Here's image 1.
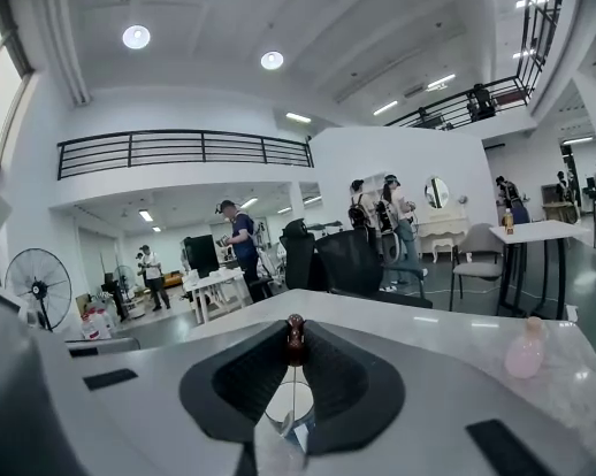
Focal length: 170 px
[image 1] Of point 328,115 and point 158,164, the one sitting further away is point 328,115.
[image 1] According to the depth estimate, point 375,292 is 3.8 feet from the camera.
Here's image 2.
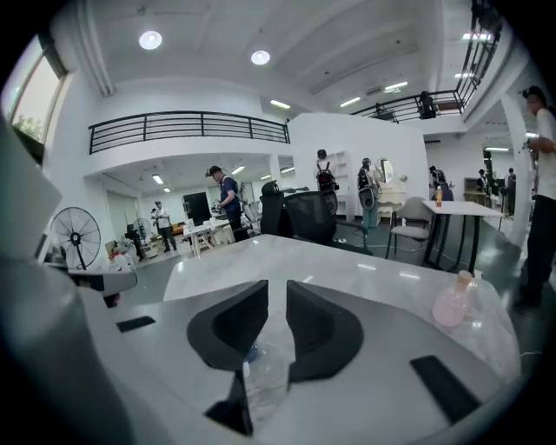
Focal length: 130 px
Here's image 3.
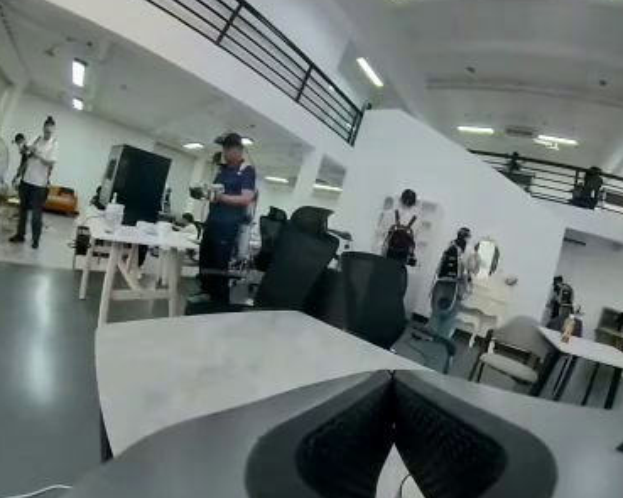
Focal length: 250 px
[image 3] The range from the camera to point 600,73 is 7.4 feet.
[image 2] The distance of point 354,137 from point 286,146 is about 7.3 feet.
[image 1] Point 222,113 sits 11.1 feet from the camera.
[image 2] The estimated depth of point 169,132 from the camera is 7.2 feet.
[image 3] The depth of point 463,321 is 9.2 feet.
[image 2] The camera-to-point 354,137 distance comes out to 8.4 feet.
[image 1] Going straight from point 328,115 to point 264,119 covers 8.7 feet.
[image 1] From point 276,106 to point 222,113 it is 5.2 feet.
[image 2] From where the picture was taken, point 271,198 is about 4.3 feet away.
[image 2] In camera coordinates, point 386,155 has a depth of 7.1 feet.
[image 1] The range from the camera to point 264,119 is 13.4 feet.
